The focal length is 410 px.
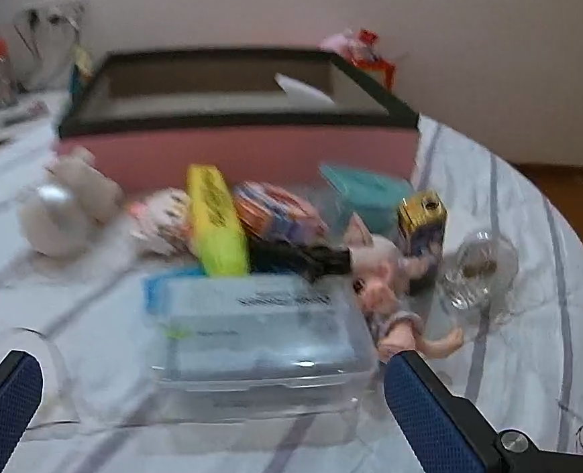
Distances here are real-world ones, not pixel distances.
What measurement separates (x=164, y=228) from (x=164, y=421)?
0.365 ft

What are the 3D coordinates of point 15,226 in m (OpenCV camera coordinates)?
(-0.185, -0.007, 0.236)

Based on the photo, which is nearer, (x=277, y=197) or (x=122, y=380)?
(x=122, y=380)

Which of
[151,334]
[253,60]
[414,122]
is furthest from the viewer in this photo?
[253,60]

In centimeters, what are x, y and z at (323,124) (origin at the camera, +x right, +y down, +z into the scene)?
(2.5, -8.1, 29.3)

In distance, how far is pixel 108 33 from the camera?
120.6 centimetres

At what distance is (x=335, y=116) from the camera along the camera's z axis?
0.957 ft

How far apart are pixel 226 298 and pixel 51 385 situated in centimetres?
8.8

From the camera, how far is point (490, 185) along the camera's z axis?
34.3 cm

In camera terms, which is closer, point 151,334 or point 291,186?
point 151,334

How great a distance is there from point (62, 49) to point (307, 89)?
126.4 centimetres

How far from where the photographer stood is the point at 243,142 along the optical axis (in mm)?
286

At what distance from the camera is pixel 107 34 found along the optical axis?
1.208 metres

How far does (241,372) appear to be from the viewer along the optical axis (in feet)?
0.501

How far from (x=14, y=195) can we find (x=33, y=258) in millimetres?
89

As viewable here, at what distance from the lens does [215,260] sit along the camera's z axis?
19.5 centimetres

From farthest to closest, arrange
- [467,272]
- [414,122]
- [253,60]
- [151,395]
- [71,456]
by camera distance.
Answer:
[253,60] → [414,122] → [467,272] → [151,395] → [71,456]

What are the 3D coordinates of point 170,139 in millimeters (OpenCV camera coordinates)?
(-83, -68, 272)

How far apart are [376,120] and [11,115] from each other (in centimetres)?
125.6

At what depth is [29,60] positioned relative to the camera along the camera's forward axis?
1152 millimetres

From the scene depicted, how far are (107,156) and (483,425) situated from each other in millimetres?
275

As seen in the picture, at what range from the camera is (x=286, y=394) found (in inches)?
6.61

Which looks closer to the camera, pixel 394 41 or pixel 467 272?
pixel 467 272
